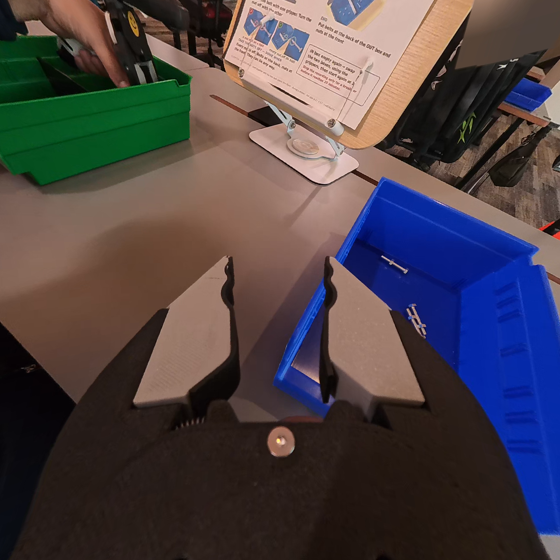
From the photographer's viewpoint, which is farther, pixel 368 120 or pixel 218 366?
pixel 368 120

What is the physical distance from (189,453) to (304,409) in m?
0.213

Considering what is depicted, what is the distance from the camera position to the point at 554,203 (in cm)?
251.4

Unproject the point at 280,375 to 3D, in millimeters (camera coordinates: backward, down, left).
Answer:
(-195, 79, 0)

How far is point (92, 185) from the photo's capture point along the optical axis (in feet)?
1.162

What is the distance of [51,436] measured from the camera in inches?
10.14

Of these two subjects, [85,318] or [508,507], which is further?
[85,318]

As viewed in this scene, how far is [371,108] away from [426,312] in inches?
12.13

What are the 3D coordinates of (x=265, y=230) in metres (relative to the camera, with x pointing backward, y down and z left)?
(-0.369, -0.078, 0.023)

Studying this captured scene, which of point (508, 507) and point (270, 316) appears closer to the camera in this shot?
point (508, 507)

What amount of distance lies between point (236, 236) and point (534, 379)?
35.8 centimetres

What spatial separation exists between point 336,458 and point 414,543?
0.60 inches

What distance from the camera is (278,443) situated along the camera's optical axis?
0.052 metres

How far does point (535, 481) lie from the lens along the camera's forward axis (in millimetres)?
172

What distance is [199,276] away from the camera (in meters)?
0.299

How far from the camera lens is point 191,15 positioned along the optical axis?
217.2cm

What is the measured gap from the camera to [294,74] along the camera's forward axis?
0.377 metres

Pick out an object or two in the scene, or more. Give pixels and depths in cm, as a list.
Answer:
- green bin (91, 121): 32.6 cm
- grey table (151, 242): 31.5 cm
- nut (394, 263): 36.8 cm
- blue bin (491, 318): 28.8 cm
- black divider (63, 82): 38.0 cm
- instruction sheet (318, 54): 35.9 cm
